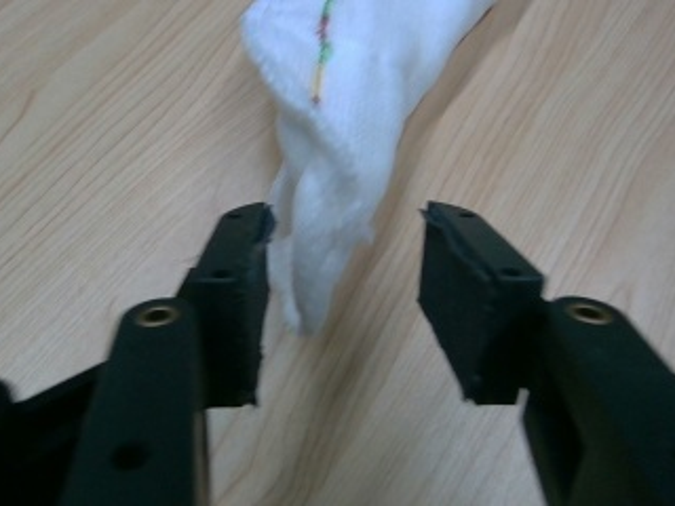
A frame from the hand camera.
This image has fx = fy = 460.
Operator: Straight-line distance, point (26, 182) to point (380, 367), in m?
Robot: About 0.145 m
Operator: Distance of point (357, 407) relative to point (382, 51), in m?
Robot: About 0.110 m
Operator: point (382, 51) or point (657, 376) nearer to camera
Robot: Point (657, 376)
